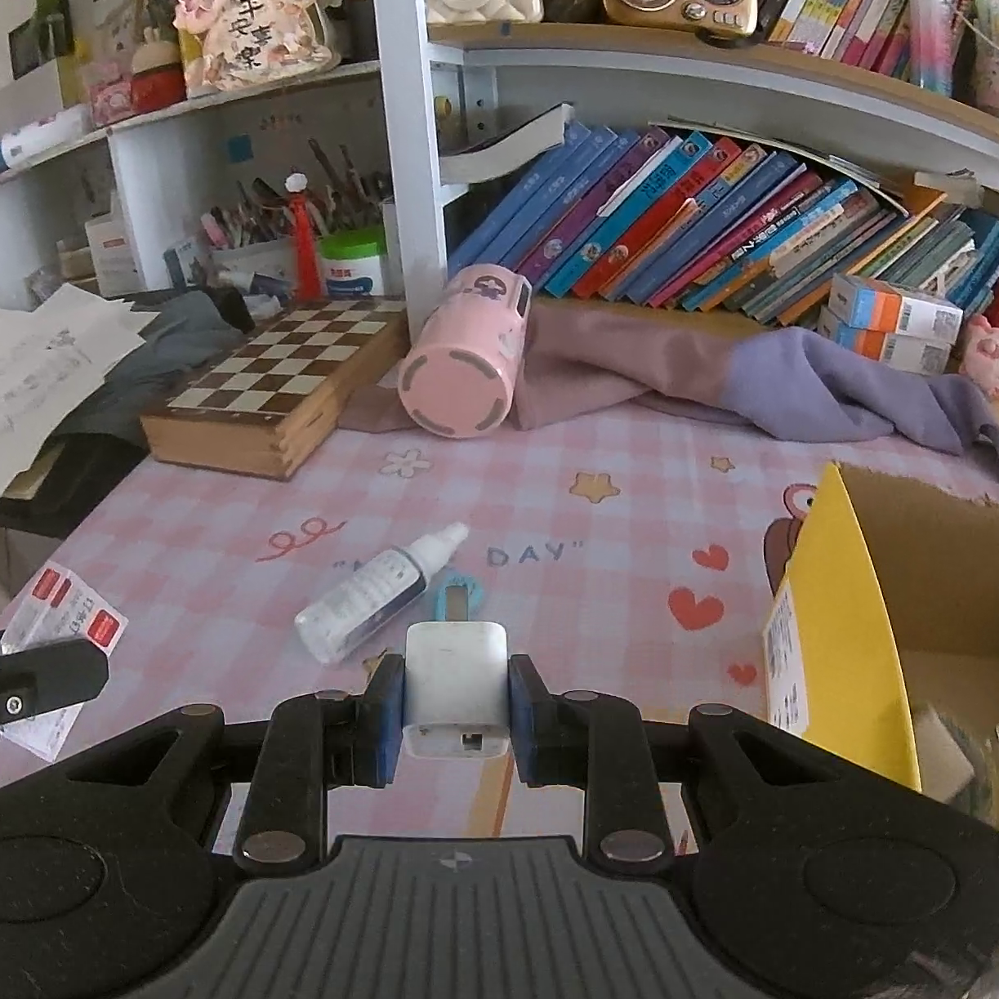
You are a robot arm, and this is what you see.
Q: Which direction, right or left, would a camera pan that heads toward the carton at <62, 614>?
A: Left
Q: Suppose a robot drags the yellow box at <849, 617> a little to the left. Relative to the image, is that toward the centre or away from the centre?
A: Toward the centre
Q: From the point of view of a person staring straight into this camera, is the carton at <62, 614> toward their left or right?
A: Right
